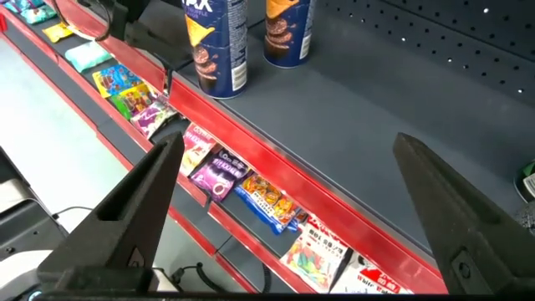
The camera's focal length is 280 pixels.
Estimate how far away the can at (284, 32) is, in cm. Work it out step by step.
Physical size ≈ 5.9 cm
Edge pixels: (266, 32), (311, 34)
Size in the image = √((311 − 266)² + (34 − 32)²) = 45 px
Depth = focal length × physical size ÷ size in the image = 280 × 5.9 ÷ 45 = 36.7 cm
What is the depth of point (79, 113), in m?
1.38
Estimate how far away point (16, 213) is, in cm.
40.7
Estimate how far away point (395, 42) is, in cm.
43.8
